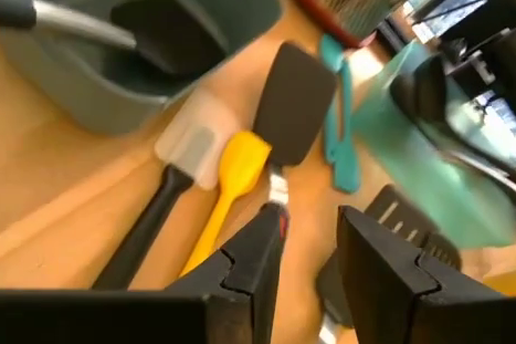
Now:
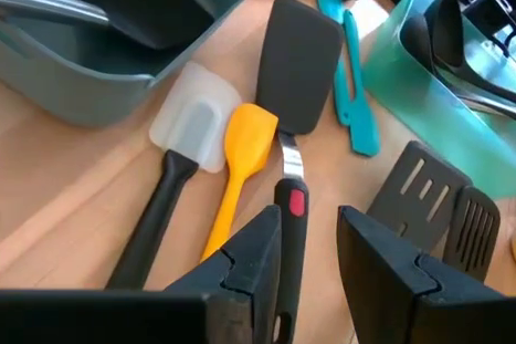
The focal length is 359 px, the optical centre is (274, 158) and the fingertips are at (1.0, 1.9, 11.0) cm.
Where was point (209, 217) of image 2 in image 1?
[195, 231]
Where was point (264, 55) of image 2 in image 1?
[265, 92]
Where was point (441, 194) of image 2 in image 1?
[409, 236]
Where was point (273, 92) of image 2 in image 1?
[269, 124]
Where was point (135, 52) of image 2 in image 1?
[152, 74]
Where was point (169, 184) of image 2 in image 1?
[166, 194]
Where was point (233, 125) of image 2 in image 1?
[230, 149]
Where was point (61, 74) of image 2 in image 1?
[91, 88]
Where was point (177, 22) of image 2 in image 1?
[193, 54]
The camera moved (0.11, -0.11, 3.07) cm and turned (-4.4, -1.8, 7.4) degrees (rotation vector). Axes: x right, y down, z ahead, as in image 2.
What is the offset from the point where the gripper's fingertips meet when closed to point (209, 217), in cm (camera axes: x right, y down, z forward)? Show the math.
Match in image 1: (195, 231)
Lens distortion: small
Corrected for the turn = (195, 231) rotated by (4.4, 1.8, -7.4) degrees = (216, 211)
Shift in x = 216 - 209 = 7 px, too small to triangulate
Depth by eye ≈ 24.7 cm
Right of the camera = (x - centre x) × depth / focal length = (209 - 274) × 24.7 / 359 = -4.5 cm
Down from the camera = (y - centre y) × depth / focal length = (217 - 158) × 24.7 / 359 = 4.1 cm
From the fingertips = (right, down, depth) - fingertips = (-4.5, 4.1, 24.7) - (1.0, 1.9, 11.0) = (-5.5, 2.2, 13.7) cm
Between the fingers? no
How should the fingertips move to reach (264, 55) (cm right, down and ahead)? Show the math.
Match in image 1: (265, 92)
Lens distortion: small
Corrected for the turn = (265, 92) rotated by (4.4, 1.8, -7.4) degrees = (266, 64)
Shift in y = 64 - 55 = 9 px, too small to triangulate
Depth by eye ≈ 30.9 cm
Right of the camera = (x - centre x) × depth / focal length = (264 - 274) × 30.9 / 359 = -0.9 cm
Down from the camera = (y - centre y) × depth / focal length = (55 - 158) × 30.9 / 359 = -8.9 cm
From the fingertips = (right, down, depth) - fingertips = (-0.9, -8.9, 30.9) - (1.0, 1.9, 11.0) = (-1.9, -10.8, 19.9) cm
Between the fingers? no
